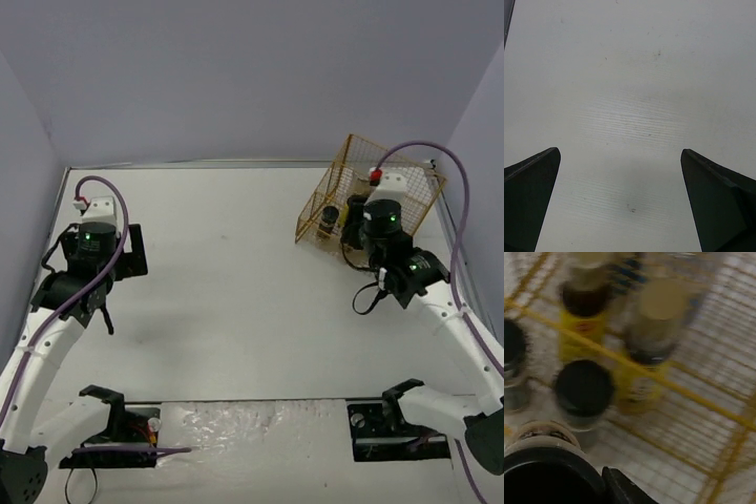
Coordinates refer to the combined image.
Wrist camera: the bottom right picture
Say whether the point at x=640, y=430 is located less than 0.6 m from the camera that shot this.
Yes

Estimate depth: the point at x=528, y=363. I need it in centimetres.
It's 29.4 cm away.

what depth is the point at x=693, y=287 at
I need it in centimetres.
31.2 cm.

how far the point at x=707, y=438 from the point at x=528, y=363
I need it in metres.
That's roughly 0.198 m.

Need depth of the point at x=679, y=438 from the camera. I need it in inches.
That's 16.1 in.

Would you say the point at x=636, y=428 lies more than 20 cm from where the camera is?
Yes

